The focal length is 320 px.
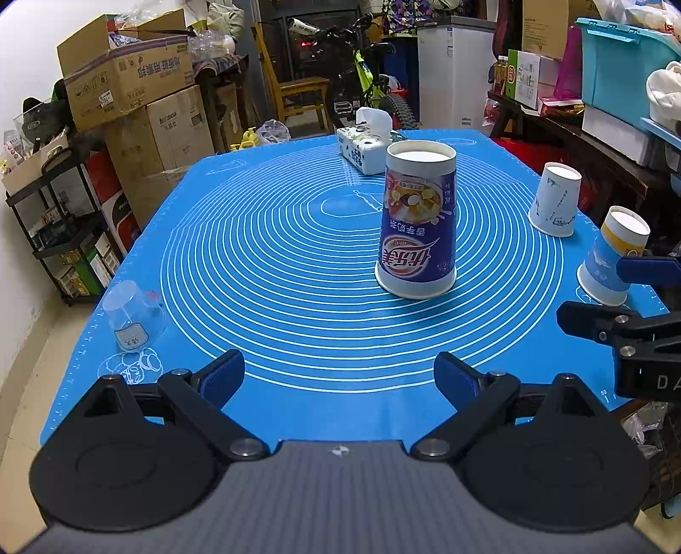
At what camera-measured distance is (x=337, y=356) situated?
0.791ft

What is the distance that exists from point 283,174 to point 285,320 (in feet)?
1.101

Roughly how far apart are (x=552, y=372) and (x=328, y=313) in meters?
0.196

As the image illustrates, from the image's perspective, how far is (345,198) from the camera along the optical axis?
1.414ft

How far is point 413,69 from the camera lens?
1793 mm

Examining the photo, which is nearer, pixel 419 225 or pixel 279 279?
pixel 419 225

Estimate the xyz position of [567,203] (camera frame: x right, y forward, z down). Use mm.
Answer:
(269, 300, -89)

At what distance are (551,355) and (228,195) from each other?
49.2 cm

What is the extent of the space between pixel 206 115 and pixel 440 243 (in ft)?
4.399

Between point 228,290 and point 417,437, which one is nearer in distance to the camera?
point 417,437

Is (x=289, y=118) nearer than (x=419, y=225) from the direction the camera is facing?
No

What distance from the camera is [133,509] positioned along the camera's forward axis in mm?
35

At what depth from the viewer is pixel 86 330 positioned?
28.0cm

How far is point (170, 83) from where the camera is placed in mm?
858

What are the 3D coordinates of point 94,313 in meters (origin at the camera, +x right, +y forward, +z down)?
(-0.302, 0.301, 0.042)

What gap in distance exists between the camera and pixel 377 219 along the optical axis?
0.383 m

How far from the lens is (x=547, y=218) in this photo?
12.75 inches

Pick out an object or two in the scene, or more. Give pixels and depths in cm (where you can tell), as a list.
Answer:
- clear plastic cup (134, 318)
- tall purple paper cup (417, 222): 23.6 cm
- blue mat (277, 264): 33.4 cm
